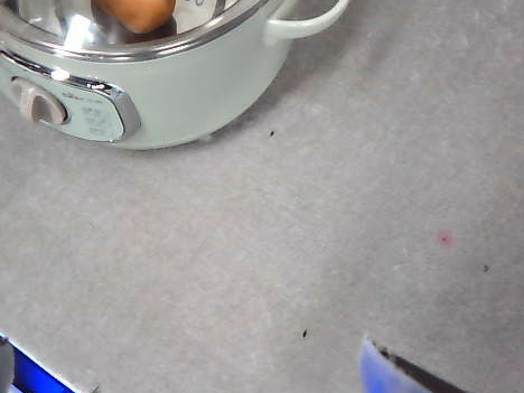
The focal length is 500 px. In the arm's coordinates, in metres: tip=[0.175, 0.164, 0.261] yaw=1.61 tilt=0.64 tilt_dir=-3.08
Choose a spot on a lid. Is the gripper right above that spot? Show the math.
Lid: pixel (57, 20)
Going straight down, the gripper lands at: (198, 379)
Gap right in the picture ≈ -0.113 m
Gap up in the picture ≈ 0.272 m
Picture right, in the arm's axes = (cos(yaw), sin(yaw)) = (cos(1.61), sin(1.61)) = (-0.039, 0.999)
Picture up, in the arm's axes = (-sin(yaw), cos(yaw)) = (-0.999, -0.039)
Move = gap right × picture right + gap up × picture up = -0.113 × (-0.039, 0.999) + 0.272 × (-0.999, -0.039) = (-0.267, -0.123) m
Goal = tip + move = (0.175, 0.164) + (-0.267, -0.123) = (-0.092, 0.041) m
Distance to move = √((-0.267)² + (-0.123)²) = 0.294 m
Lined up (within 0.02 m)? 0.294 ≥ 0.02, so no
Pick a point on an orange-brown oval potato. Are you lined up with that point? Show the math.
Orange-brown oval potato: pixel (141, 9)
Going straight down, the gripper lands at: (198, 379)
Gap right in the picture ≈ -0.042 m
Gap up in the picture ≈ 0.243 m
Picture right, in the arm's axes = (cos(yaw), sin(yaw)) = (cos(1.61), sin(1.61)) = (-0.039, 0.999)
Picture up, in the arm's axes = (-sin(yaw), cos(yaw)) = (-0.999, -0.039)
Move = gap right × picture right + gap up × picture up = -0.042 × (-0.039, 0.999) + 0.243 × (-0.999, -0.039) = (-0.241, -0.051) m
Goal = tip + move = (0.175, 0.164) + (-0.241, -0.051) = (-0.066, 0.113) m
Distance to move = √((-0.241)² + (-0.051)²) = 0.246 m
Lined up (within 0.02 m)? 0.246 ≥ 0.02, so no
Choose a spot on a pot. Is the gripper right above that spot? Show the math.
Pot: pixel (87, 77)
Going straight down, the gripper lands at: (198, 379)
Gap right in the picture ≈ -0.068 m
Gap up in the picture ≈ 0.172 m
Picture right, in the arm's axes = (cos(yaw), sin(yaw)) = (cos(1.61), sin(1.61)) = (-0.039, 0.999)
Picture up, in the arm's axes = (-sin(yaw), cos(yaw)) = (-0.999, -0.039)
Move = gap right × picture right + gap up × picture up = -0.068 × (-0.039, 0.999) + 0.172 × (-0.999, -0.039) = (-0.169, -0.075) m
Goal = tip + move = (0.175, 0.164) + (-0.169, -0.075) = (0.006, 0.089) m
Distance to move = √((-0.169)² + (-0.075)²) = 0.185 m
Lined up (within 0.02 m)? 0.185 ≥ 0.02, so no
